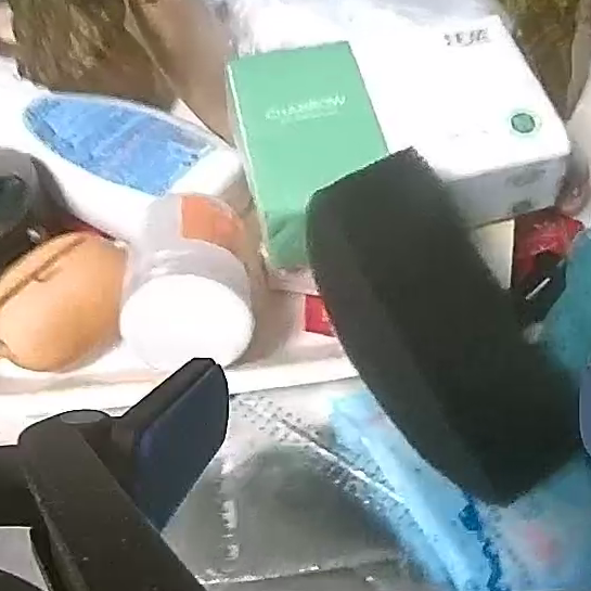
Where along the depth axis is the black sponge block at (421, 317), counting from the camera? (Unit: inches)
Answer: Depth: 10.4 inches.
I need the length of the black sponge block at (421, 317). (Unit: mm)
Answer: Approximately 126 millimetres.
